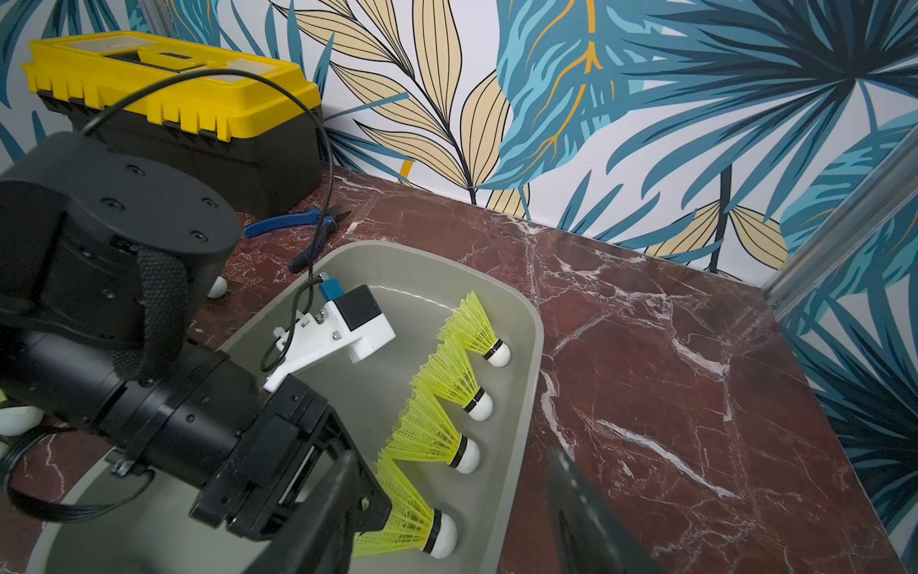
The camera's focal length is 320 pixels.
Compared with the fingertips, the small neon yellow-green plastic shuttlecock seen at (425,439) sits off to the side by two centimetres left.
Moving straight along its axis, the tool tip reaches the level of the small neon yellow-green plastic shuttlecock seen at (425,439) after twelve centimetres.
